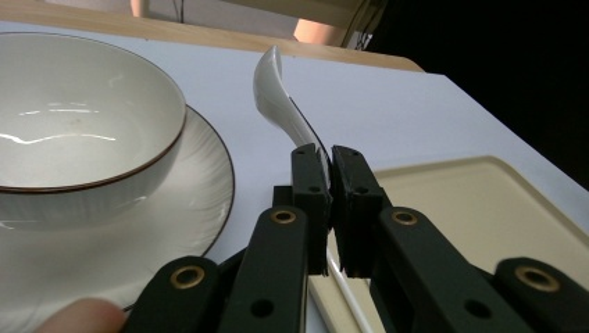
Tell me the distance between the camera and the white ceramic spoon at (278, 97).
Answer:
~16.2 centimetres
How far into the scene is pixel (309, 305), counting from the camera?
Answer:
~19.3 centimetres
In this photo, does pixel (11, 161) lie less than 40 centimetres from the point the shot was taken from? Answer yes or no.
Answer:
yes
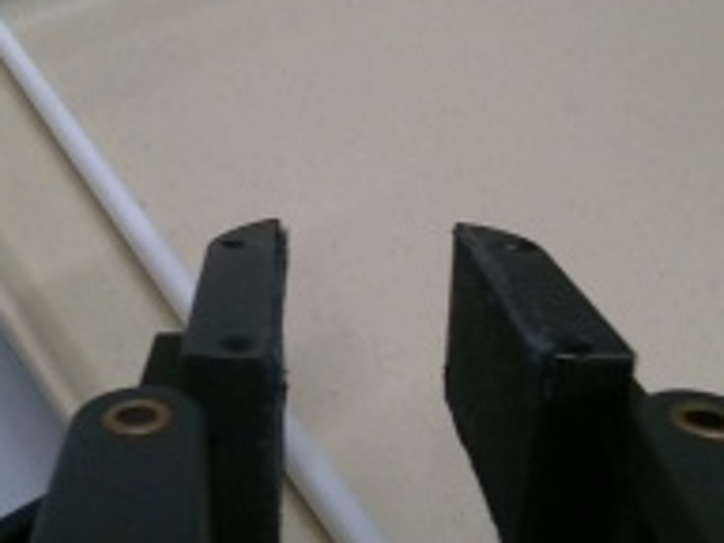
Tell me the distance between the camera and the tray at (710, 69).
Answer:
~20.8 centimetres
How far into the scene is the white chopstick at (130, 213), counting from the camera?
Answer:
~13.1 centimetres
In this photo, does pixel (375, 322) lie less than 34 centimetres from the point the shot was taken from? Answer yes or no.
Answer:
yes
